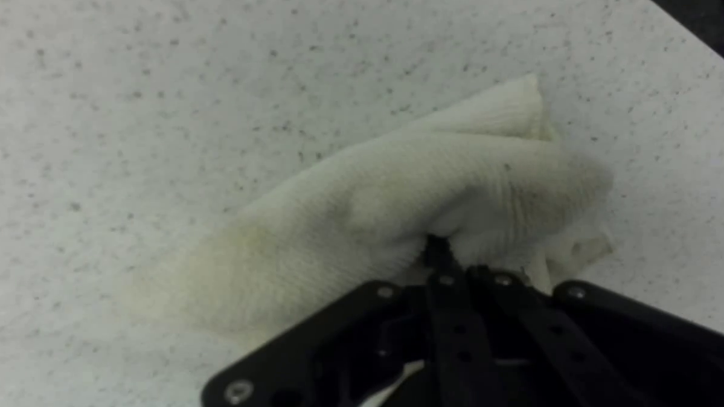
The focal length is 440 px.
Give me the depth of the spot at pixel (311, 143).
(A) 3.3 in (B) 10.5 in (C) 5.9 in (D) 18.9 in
(C) 5.9 in

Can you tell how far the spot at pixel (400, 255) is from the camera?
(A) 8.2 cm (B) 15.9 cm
(B) 15.9 cm

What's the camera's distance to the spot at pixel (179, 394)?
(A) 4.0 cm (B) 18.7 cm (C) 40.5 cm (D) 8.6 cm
(B) 18.7 cm

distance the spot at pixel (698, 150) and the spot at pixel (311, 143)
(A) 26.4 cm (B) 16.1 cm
(B) 16.1 cm

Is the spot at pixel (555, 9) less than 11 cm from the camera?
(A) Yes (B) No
(B) No

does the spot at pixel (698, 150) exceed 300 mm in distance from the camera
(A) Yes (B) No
(B) No

